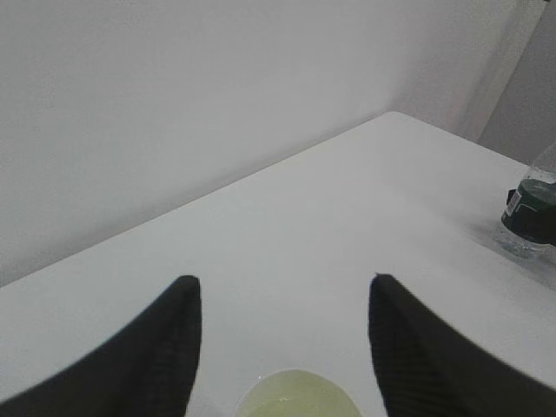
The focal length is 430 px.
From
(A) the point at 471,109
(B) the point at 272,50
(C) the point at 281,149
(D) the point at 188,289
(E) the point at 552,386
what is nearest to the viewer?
(D) the point at 188,289

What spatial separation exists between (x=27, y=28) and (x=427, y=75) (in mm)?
788

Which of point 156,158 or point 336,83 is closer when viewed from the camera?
point 156,158

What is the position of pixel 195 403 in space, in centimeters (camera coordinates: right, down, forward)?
(-5.5, 14.1, 29.0)

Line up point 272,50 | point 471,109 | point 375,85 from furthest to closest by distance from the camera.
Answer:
point 471,109 > point 375,85 > point 272,50

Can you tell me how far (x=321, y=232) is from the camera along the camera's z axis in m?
0.48

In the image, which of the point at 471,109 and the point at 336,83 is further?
the point at 471,109

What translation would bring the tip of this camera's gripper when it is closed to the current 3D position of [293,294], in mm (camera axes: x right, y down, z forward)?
(12, 60, 272)

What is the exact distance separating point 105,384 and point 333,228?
434 mm

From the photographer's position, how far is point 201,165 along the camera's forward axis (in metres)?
0.49

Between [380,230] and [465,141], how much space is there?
42.0 cm

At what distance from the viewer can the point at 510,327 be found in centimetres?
41.0

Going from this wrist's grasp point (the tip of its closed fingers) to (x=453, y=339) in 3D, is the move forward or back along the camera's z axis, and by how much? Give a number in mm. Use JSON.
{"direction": "back", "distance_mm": 37}

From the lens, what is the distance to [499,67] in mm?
1216

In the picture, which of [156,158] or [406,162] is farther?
[406,162]

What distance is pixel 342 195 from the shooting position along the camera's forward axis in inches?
22.01

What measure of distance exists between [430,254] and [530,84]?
3.345 ft

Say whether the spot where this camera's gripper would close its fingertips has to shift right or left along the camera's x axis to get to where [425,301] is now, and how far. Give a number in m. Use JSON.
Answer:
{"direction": "right", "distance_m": 0.141}

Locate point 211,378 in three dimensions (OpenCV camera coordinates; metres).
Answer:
(-0.048, 0.132, 0.308)

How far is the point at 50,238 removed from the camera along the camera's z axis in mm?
382

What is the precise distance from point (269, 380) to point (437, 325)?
15.8 centimetres

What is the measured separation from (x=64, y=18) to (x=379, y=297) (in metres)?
0.29

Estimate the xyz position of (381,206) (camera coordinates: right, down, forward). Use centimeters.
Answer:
(13.5, 1.6, 55.5)

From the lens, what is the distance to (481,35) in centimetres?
103.0

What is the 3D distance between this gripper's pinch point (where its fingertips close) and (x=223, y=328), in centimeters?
24.2

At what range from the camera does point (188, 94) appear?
41.7 cm

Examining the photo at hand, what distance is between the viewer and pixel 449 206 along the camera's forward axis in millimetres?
591
